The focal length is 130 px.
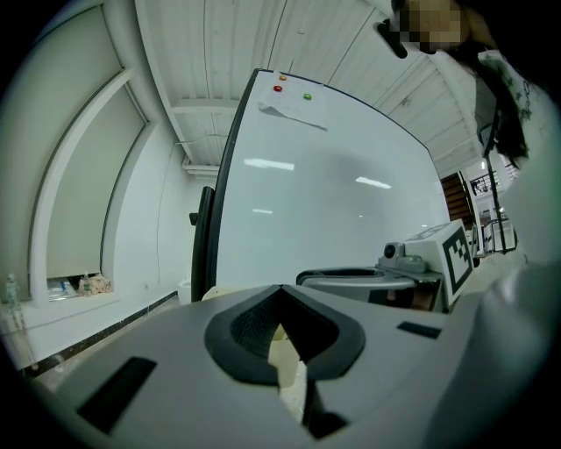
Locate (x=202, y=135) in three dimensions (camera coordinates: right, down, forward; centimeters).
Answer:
(-133.0, -149.2, 180.4)

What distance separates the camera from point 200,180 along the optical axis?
2613 mm

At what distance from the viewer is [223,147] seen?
7.021 feet

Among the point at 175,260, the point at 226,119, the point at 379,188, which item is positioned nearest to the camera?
the point at 379,188

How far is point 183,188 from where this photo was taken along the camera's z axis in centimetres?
238.2

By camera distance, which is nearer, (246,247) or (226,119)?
(246,247)

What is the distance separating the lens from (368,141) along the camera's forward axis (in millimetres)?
356

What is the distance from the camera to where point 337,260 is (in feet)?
0.811

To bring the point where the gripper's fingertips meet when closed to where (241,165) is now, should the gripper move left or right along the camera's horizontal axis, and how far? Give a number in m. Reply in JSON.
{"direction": "left", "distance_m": 0.083}

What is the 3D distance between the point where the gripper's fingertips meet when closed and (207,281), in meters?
0.144

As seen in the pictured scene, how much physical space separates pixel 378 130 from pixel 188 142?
2699mm

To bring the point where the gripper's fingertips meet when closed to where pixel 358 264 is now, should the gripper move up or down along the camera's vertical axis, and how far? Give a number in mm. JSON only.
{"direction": "down", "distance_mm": 36}

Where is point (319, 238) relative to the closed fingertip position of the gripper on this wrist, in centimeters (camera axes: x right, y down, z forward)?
(6.6, -2.5, 13.7)

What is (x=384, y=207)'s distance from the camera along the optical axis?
30.9 centimetres

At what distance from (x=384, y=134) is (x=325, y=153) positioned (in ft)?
1.317

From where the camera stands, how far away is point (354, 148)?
326 mm

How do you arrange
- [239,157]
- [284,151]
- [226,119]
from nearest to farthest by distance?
[239,157] < [284,151] < [226,119]

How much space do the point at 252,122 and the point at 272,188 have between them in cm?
18.1

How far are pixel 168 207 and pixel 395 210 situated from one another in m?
2.888

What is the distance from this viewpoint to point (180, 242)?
2.277 m

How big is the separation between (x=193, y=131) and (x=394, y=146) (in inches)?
102.30

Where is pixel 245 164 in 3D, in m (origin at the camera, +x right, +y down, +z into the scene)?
(-0.067, -0.114, 0.239)

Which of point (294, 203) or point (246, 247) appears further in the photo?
point (294, 203)

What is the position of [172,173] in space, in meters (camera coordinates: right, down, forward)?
(-1.955, -0.909, 1.912)

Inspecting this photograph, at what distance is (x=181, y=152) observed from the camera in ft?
6.752

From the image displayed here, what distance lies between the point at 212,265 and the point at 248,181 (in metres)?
0.158
